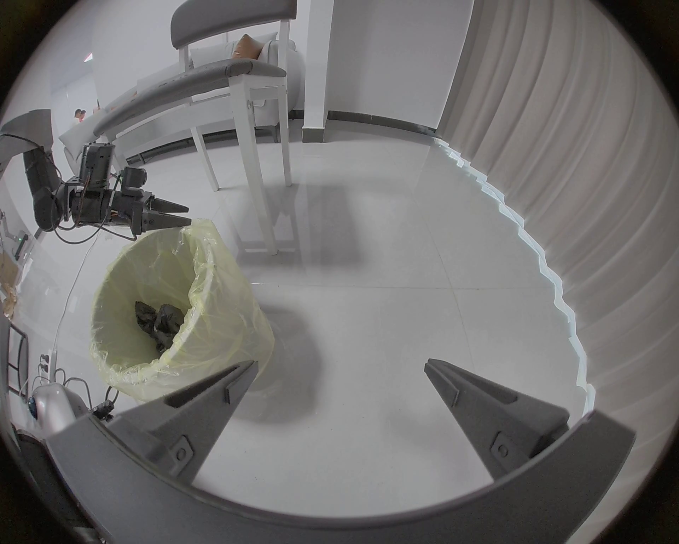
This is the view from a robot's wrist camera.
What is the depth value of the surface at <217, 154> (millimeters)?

905 mm

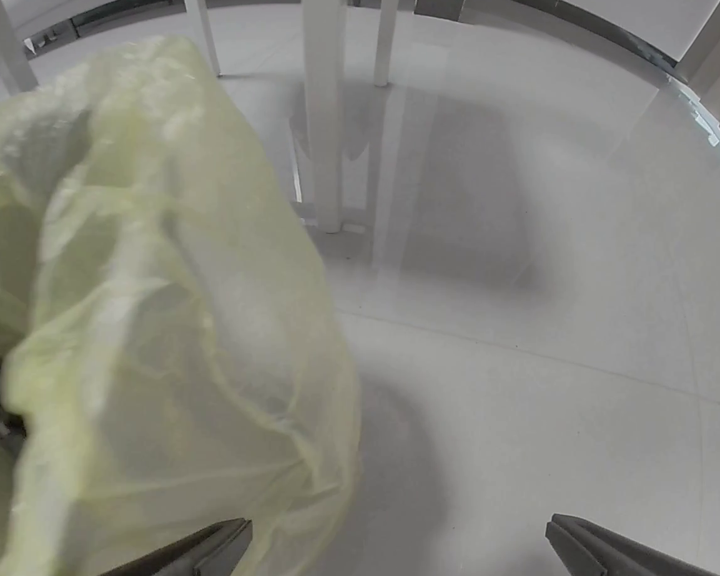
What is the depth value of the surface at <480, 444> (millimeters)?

258 mm

